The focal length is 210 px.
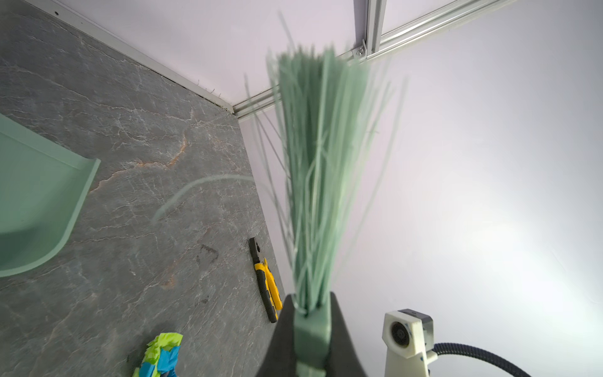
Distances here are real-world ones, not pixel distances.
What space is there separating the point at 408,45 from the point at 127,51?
1.954 ft

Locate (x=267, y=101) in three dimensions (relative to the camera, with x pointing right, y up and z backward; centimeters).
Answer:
(-10.9, 22.6, -61.3)

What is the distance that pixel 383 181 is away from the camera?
1.875ft

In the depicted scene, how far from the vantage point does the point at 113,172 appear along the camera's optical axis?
244mm

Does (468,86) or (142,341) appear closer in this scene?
(142,341)

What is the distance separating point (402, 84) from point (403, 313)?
0.513 meters

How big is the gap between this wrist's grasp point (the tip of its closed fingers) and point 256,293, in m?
0.393

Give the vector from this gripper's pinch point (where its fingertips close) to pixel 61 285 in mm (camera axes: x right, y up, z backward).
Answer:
(-208, -29, -86)

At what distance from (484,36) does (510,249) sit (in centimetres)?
48.7

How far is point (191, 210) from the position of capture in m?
0.337

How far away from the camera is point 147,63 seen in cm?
34.9

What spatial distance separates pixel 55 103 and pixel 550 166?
0.870 meters

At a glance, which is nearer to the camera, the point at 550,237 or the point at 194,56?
the point at 194,56

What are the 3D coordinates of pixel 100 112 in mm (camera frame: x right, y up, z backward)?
(-242, 80, -250)

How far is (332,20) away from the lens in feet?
1.416

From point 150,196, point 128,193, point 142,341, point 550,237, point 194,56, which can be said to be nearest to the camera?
point 142,341

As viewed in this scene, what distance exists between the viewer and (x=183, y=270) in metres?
0.295

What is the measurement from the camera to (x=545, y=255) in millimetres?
504

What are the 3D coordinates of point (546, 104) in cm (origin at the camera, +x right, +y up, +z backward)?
(56.0, 17.5, -49.0)

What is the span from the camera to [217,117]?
488 mm

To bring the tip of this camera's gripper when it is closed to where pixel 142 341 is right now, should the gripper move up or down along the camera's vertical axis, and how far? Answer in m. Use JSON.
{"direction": "down", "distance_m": 0.104}

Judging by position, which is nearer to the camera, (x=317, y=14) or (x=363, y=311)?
(x=317, y=14)

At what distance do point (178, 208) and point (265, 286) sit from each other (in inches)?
9.54

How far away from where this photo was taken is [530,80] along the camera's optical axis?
494mm

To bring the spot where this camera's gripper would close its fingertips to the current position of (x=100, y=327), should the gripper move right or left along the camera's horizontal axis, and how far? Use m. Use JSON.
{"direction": "left", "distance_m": 0.189}

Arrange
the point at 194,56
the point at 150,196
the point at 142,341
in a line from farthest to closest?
the point at 194,56
the point at 150,196
the point at 142,341

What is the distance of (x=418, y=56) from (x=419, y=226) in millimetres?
411
